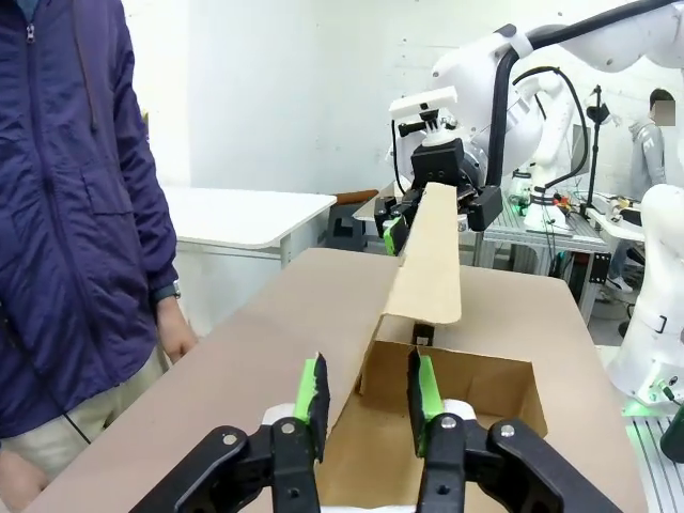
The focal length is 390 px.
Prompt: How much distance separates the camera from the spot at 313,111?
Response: Around 3050 millimeters

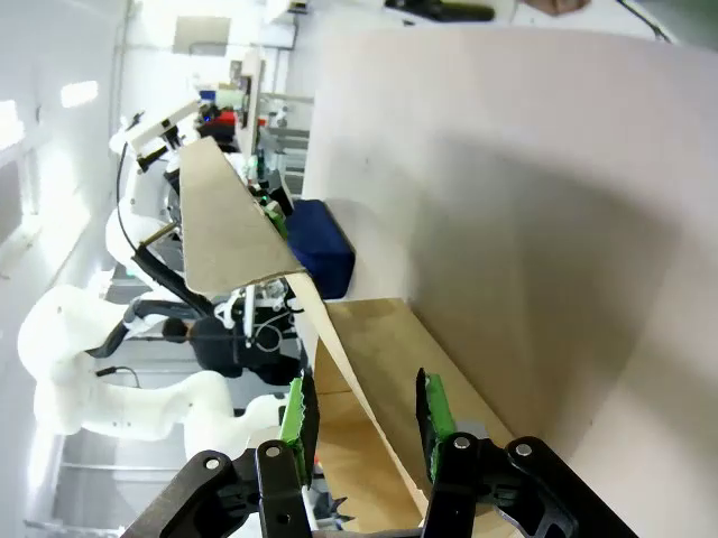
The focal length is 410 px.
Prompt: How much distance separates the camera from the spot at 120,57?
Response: Around 4236 millimeters

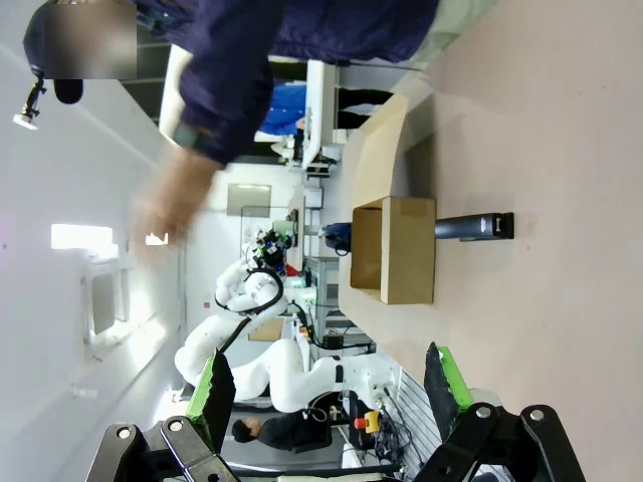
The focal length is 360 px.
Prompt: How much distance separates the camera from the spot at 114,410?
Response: Around 2846 millimeters

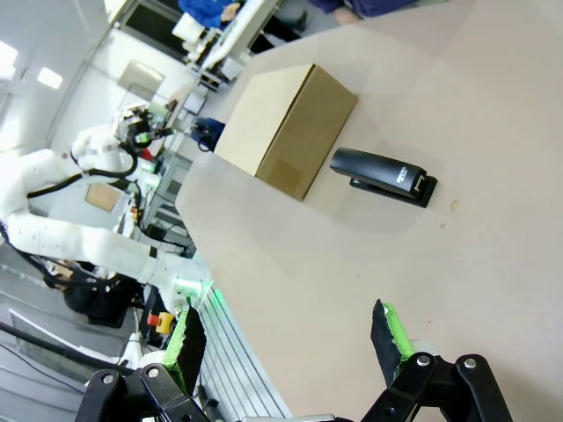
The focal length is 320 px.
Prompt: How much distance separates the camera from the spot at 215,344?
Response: Around 789 millimeters

